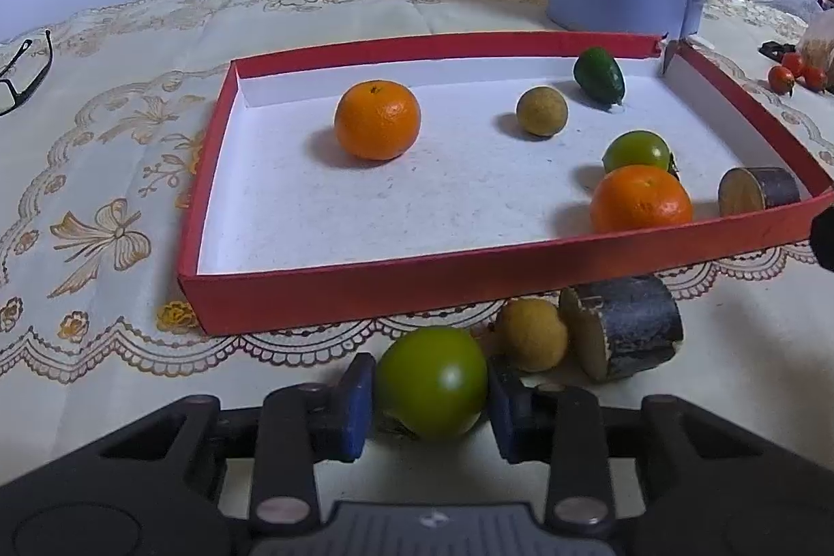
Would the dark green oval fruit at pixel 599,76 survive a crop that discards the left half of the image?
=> Yes.
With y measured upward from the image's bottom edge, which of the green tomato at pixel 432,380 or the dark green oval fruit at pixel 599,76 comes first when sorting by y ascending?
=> The green tomato.
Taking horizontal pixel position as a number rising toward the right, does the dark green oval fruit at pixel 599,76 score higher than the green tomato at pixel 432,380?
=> Yes.
